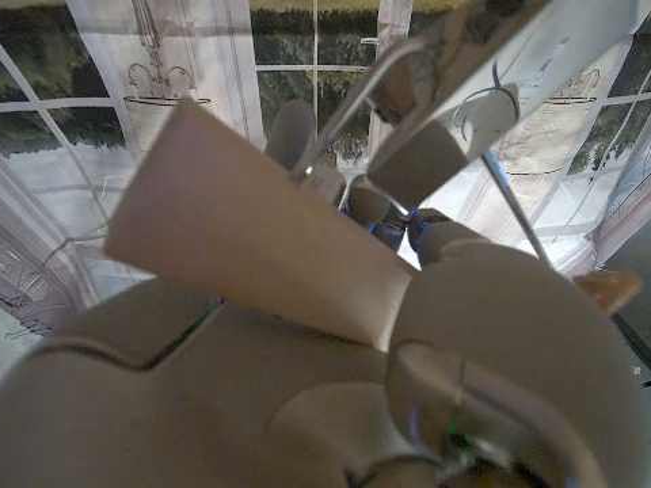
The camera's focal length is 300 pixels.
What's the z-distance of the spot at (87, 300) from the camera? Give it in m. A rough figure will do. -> Roughly 0.64 metres from the viewpoint.
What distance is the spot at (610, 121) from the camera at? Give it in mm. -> Roughly 503 millimetres from the viewpoint.
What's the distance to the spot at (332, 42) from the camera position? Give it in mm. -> 383 millimetres from the camera.
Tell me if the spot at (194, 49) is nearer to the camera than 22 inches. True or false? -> True.
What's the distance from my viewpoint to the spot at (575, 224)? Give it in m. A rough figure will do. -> About 0.65 metres.
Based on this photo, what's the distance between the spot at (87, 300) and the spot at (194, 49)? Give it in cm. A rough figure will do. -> Around 54 centimetres.
